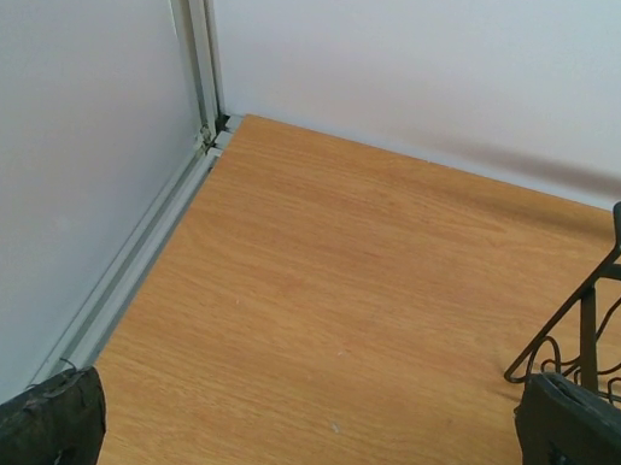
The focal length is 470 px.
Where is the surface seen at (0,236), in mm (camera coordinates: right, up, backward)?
(-220, -3, -331)

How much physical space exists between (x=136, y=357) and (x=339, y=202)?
245 millimetres

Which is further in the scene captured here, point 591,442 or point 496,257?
point 496,257

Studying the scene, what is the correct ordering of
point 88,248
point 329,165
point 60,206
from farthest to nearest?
point 329,165
point 88,248
point 60,206

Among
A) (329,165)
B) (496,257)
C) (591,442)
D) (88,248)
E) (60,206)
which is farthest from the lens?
(329,165)

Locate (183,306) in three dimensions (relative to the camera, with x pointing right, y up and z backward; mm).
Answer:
(-112, -66, -419)

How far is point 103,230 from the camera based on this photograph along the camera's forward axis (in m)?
0.446

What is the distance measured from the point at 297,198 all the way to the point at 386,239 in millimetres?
102

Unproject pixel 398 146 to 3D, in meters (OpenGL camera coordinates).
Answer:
(0.100, 0.098, -0.535)

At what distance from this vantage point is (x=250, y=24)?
0.473 m

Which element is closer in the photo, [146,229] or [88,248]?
[88,248]

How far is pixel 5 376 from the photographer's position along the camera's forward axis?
0.378m

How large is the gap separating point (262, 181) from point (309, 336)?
0.183 meters

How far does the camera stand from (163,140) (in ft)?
1.650

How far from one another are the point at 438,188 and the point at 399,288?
136 mm

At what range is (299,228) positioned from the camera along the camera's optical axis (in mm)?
474

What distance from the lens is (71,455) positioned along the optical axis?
8.4 centimetres

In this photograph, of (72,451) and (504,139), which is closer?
(72,451)

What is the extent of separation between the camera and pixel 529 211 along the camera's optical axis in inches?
19.78

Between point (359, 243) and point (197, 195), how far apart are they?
17.6cm

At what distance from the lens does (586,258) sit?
47.1 cm

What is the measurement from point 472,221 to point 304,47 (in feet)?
0.810

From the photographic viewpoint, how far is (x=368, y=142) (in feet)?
1.787
